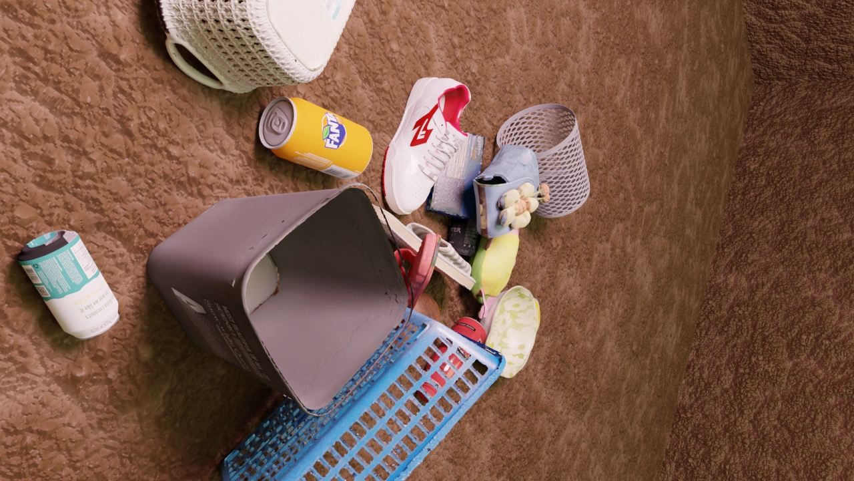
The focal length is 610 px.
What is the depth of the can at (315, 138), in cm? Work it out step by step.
Edge pixels: (260, 117), (370, 158)
Physical size across the line of sight ≈ 15.6 cm
Apparent size = √((370 − 260)² + (158 − 117)²) = 117 px
Depth = focal length × physical size / apparent size = 610 × 15.6 / 117 = 81.3 cm
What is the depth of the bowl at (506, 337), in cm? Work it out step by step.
Edge pixels: (532, 294), (500, 374)
Physical size across the line of sight ≈ 17.8 cm
Apparent size = √((532 − 500)² + (374 − 294)²) = 86 px
Depth = focal length × physical size / apparent size = 610 × 17.8 / 86 = 126.3 cm
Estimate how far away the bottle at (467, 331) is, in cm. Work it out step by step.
Edge pixels: (481, 324), (415, 395)
Physical size across the line of sight ≈ 17.8 cm
Apparent size = √((481 − 415)² + (395 − 324)²) = 97 px
Depth = focal length × physical size / apparent size = 610 × 17.8 / 97 = 111.9 cm
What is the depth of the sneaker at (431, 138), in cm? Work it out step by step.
Edge pixels: (453, 79), (396, 214)
Physical size across the line of sight ≈ 23.6 cm
Apparent size = √((453 − 396)² + (214 − 79)²) = 147 px
Depth = focal length × physical size / apparent size = 610 × 23.6 / 147 = 97.9 cm
